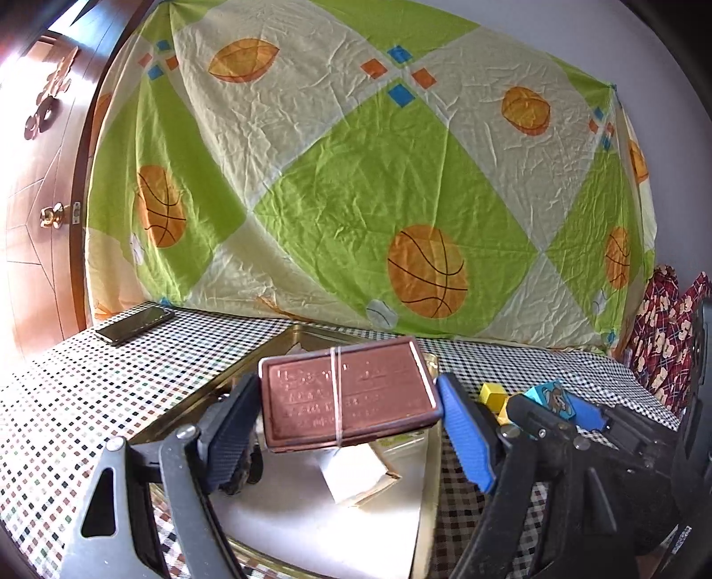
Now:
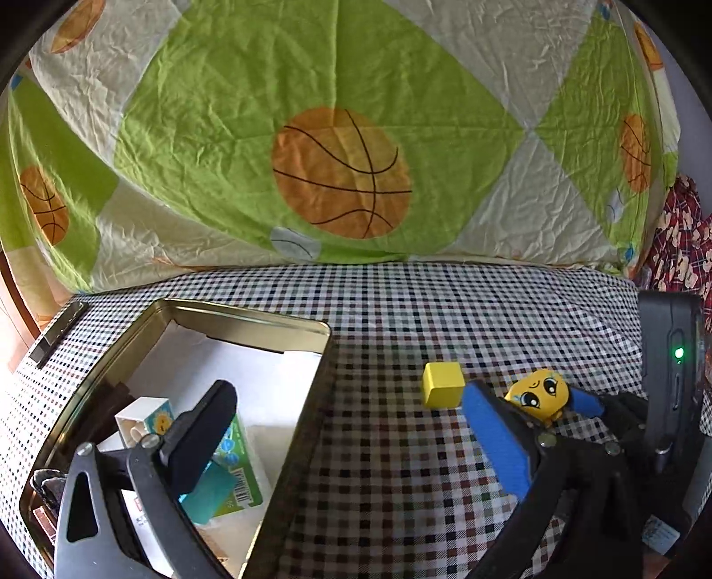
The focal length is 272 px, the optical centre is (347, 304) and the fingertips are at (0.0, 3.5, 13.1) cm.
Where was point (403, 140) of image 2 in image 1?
[468, 256]
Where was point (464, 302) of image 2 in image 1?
[494, 364]
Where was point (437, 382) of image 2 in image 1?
[492, 391]
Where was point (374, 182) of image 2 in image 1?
[446, 280]
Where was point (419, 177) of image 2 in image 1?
[473, 281]
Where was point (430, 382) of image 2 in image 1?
[488, 390]
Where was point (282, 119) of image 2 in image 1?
[401, 226]
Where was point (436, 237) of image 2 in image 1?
[476, 323]
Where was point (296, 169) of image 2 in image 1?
[402, 262]
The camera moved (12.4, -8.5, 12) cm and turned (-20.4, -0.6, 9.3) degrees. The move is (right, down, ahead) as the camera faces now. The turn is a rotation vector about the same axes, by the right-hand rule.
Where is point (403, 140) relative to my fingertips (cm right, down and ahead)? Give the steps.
In image 1: (468, 256)
Lens distortion: too large to triangulate
Estimated depth ≈ 24.8 cm
Right of the camera ≈ 6.0 cm
Down from the camera ≈ -17.5 cm
From the fingertips = (right, down, depth) - fingertips = (6.0, -17.5, 24.8) - (0.0, 3.5, 13.1) = (6.0, -21.0, 11.7) cm
Would the fingertips close on that exact spot? no
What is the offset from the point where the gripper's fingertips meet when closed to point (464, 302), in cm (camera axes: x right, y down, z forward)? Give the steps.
In image 1: (494, 364)
Lens distortion: too large to triangulate
Estimated depth ≈ 29.9 cm
Right of the camera ≈ 13.7 cm
Down from the camera ≈ -0.3 cm
From the fingertips = (right, down, depth) - fingertips = (13.7, -0.3, 29.9) - (0.0, 3.5, 13.1) = (13.7, -3.8, 16.8) cm
Would the fingertips close on that exact spot? no
